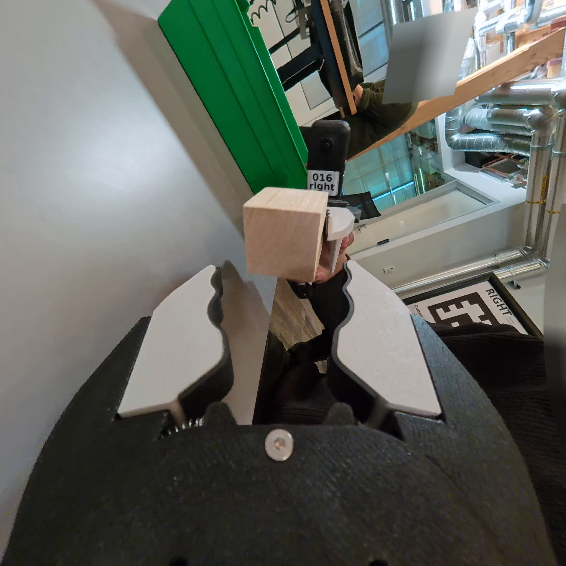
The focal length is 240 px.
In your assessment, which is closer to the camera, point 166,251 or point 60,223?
point 60,223

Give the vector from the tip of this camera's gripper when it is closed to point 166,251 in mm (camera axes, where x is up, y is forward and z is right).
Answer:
(16, 51, -95)

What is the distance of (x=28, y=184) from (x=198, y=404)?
0.149 m

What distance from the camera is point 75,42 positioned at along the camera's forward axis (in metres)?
0.180

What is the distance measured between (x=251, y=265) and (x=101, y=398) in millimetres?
119

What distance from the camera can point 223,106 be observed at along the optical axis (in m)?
0.353

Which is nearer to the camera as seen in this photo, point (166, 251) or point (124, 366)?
point (124, 366)

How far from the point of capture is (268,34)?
445.5 cm

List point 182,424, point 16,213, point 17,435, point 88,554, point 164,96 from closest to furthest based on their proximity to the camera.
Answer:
point 88,554
point 182,424
point 17,435
point 16,213
point 164,96

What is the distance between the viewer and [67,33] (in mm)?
176

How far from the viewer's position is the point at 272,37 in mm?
4472

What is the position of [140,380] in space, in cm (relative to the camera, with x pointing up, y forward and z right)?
(-2.8, 6.7, -4.0)

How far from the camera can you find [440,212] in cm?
329.2

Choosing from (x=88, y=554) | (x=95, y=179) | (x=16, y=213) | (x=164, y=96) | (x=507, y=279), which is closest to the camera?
(x=88, y=554)

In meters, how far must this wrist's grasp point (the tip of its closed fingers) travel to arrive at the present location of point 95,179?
0.139

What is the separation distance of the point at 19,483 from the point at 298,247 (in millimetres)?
163

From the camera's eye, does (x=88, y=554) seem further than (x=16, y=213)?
No

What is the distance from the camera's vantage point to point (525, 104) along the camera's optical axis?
6.731ft

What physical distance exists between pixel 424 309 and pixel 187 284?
34.53 inches

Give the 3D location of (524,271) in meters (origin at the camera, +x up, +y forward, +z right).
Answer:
(0.123, 2.443, 2.485)

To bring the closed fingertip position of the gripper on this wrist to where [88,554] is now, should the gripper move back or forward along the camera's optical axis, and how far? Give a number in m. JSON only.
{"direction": "back", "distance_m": 0.107}

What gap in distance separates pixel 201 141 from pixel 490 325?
20.61 inches

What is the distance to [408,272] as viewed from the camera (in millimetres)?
3164

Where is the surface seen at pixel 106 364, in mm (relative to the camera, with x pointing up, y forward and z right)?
(-25, 72, -53)

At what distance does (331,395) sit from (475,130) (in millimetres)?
4571

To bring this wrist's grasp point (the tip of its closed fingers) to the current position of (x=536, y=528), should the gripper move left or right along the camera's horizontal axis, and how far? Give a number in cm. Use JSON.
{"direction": "right", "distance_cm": 4.6}

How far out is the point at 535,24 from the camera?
2082mm
